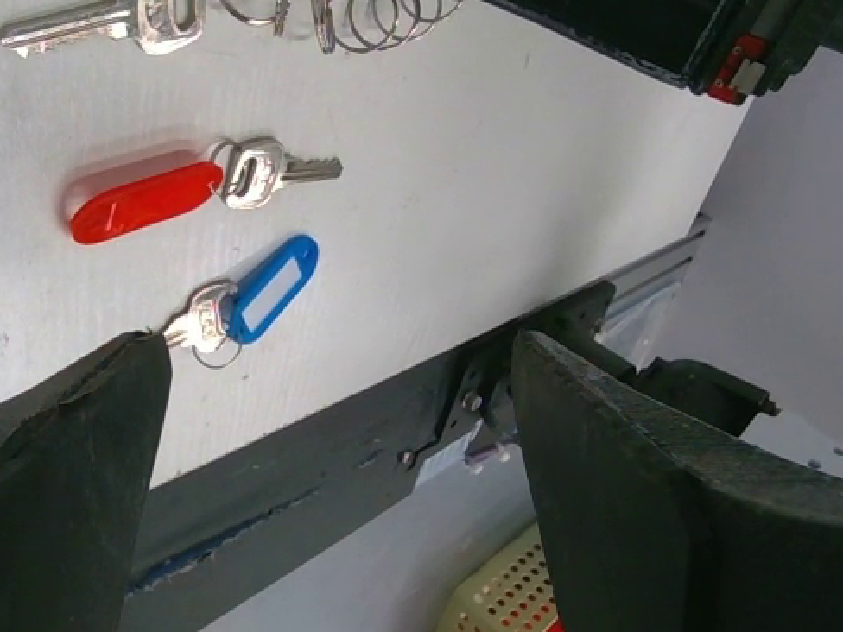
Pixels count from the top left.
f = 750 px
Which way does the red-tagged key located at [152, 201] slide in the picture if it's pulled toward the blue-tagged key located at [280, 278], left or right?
right
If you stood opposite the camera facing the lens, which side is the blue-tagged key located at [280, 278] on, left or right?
right
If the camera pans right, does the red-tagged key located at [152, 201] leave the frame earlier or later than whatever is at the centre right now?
earlier
